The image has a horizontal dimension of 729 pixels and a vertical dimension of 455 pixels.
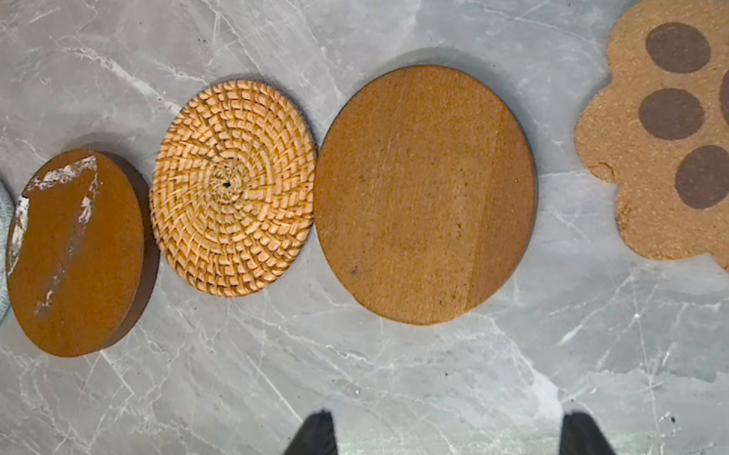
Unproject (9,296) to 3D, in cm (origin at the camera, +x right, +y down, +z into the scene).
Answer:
(-21.1, 3.4, 39.0)

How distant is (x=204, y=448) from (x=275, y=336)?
0.223ft

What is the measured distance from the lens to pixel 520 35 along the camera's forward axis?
0.235 metres

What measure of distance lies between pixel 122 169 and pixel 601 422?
0.282 m

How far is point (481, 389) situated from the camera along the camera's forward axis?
249 mm

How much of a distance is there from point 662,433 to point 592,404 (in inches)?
1.10

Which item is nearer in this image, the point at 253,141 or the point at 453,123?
the point at 453,123

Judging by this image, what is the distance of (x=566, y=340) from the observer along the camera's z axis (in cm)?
23.0

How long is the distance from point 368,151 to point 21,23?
286mm

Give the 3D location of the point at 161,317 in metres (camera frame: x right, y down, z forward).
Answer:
(-0.107, 0.042, 0.338)

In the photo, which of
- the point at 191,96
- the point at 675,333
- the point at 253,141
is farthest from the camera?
the point at 191,96

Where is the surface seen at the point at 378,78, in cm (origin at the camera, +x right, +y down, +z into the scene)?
(0.8, -6.8, 25.9)

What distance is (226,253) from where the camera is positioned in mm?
309

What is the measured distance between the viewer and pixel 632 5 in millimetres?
211

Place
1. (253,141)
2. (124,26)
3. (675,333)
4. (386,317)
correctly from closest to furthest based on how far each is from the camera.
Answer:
1. (675,333)
2. (386,317)
3. (253,141)
4. (124,26)

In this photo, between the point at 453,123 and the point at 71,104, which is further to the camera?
the point at 71,104

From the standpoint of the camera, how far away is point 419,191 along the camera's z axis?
0.820 feet

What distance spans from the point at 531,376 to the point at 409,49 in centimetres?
15.3

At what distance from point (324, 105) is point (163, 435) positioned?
186 millimetres

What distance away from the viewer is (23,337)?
15.38 inches

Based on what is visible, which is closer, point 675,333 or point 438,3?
point 675,333

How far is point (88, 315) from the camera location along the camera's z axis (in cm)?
34.7

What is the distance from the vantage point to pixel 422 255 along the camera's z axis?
0.250m
